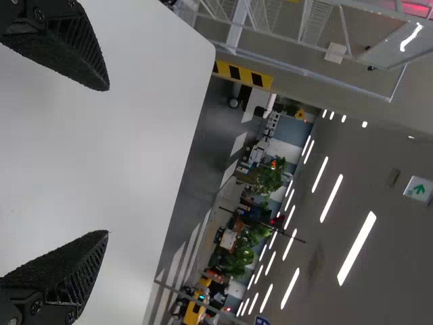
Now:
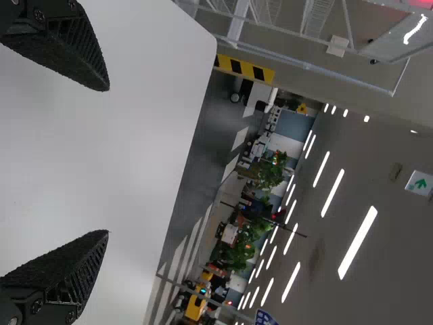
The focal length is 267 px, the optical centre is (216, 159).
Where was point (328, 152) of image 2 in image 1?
[327, 157]
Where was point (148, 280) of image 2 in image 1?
[146, 287]
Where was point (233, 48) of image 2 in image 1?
[231, 54]
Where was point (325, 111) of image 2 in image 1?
[323, 117]
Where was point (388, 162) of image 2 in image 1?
[386, 168]
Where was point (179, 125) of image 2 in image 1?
[178, 132]
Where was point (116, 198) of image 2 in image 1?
[114, 204]
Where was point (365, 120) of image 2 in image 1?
[363, 126]
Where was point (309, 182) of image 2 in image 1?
[308, 187]
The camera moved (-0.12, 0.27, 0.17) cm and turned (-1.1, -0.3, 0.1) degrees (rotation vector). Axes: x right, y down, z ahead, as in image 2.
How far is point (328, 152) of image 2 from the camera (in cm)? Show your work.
In image 1: (327, 157)
Lens distortion: small
With the camera's turn undone = (327, 157) rotated by (1.1, 0.3, -0.1) degrees = (329, 152)
Parallax in x = 329 - 328 = 1 px, too small to triangulate
Depth ~ 835.3 cm
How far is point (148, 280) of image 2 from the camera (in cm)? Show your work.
In image 1: (146, 287)
Lens distortion: small
With the camera's turn undone = (146, 287) rotated by (1.1, 0.3, -0.1) degrees = (148, 281)
Parallax in y = 281 - 280 = 1 px, too small to triangulate
Depth ~ 70.7 cm
